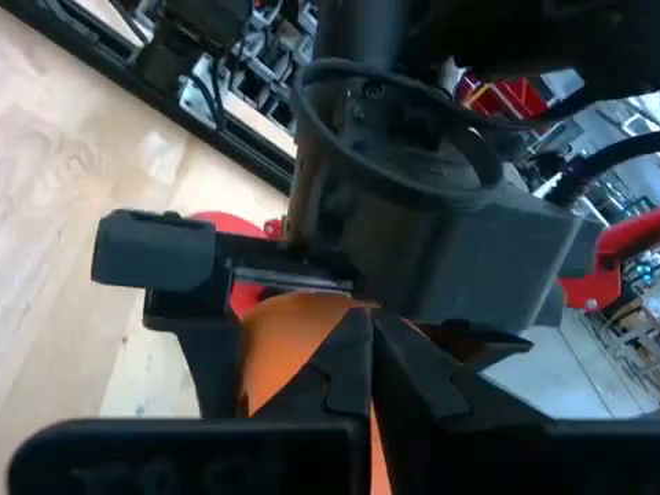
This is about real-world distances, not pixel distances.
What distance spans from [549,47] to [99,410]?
27.8 centimetres

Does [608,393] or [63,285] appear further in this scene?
[608,393]

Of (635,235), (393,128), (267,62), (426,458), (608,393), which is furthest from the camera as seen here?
(608,393)

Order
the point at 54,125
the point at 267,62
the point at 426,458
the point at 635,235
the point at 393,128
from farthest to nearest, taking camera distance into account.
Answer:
the point at 267,62
the point at 54,125
the point at 635,235
the point at 393,128
the point at 426,458

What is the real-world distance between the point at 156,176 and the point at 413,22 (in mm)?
339

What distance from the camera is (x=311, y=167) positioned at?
14.7 centimetres

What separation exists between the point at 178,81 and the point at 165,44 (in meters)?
0.04

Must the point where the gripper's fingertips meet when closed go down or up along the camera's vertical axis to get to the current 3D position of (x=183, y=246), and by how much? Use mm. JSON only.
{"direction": "up", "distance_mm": 20}

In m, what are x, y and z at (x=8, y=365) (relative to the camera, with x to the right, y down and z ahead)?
(-0.174, 0.064, 0.236)

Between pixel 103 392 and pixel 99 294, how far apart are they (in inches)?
2.79

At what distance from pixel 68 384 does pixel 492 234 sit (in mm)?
249

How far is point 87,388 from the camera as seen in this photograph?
0.26 m

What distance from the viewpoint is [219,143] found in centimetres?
53.5

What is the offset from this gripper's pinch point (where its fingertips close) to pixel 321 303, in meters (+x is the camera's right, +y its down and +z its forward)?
(-0.012, 0.001, 0.057)

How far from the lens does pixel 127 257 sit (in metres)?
0.12

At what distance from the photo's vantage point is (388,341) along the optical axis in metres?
0.09

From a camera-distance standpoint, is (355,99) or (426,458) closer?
(426,458)

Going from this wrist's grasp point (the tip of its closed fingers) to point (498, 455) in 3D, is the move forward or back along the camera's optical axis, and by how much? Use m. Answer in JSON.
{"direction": "back", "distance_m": 0.066}

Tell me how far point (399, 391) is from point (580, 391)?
14.486 feet

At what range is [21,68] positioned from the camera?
0.39 meters

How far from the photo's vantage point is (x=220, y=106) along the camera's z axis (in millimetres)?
550

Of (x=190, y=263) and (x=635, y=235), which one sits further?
(x=635, y=235)

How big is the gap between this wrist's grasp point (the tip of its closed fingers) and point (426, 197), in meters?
0.04

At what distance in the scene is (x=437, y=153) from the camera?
0.504 feet

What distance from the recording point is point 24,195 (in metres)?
0.31

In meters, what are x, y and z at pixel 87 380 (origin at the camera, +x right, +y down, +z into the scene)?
(-0.144, 0.079, 0.261)

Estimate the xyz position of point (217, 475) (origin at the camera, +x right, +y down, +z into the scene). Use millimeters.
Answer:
(-9, 19, 36)
